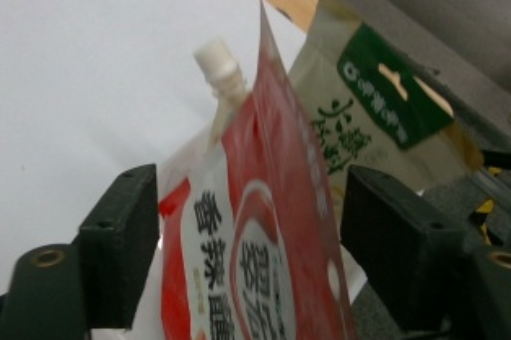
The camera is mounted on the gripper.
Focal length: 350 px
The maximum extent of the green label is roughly 0.071 metres.
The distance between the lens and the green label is 0.201 metres.
